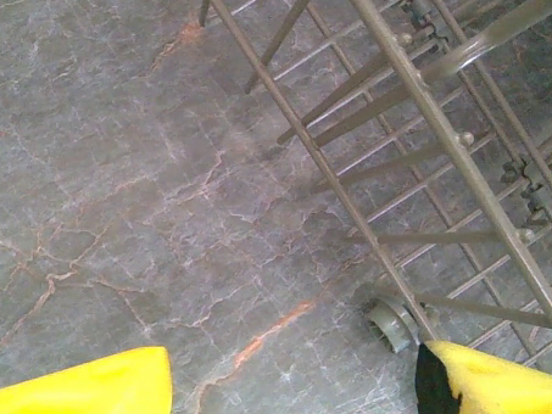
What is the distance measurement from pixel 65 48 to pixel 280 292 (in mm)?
175

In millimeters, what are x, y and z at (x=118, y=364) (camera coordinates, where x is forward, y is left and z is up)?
(84, 27, -27)

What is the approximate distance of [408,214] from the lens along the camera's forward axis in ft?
0.952

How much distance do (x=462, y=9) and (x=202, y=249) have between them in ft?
0.752

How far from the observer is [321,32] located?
287 mm

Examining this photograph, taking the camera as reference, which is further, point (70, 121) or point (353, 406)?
point (353, 406)

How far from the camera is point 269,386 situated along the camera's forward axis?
26.2 cm

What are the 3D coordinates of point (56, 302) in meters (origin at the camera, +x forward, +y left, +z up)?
(0.241, 0.109, -0.047)

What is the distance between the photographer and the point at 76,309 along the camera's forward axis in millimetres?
243

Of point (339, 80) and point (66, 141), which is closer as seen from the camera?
point (66, 141)

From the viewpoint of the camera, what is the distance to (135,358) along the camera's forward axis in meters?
0.085

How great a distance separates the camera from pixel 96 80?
0.255 metres

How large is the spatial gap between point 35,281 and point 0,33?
0.129 metres

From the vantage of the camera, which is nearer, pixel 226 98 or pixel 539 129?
pixel 226 98

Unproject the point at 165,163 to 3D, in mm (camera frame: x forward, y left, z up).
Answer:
(259, 60, 23)

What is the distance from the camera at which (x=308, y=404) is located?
0.871ft

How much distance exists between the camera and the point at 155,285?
25.2 centimetres

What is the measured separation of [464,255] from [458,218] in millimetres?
23

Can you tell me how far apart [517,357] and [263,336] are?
0.538 feet

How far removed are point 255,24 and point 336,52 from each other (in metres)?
0.052

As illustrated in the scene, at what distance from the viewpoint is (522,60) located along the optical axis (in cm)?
32.1

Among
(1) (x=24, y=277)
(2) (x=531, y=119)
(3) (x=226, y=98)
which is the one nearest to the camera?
(1) (x=24, y=277)

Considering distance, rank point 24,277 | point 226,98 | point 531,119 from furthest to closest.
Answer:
point 531,119
point 226,98
point 24,277
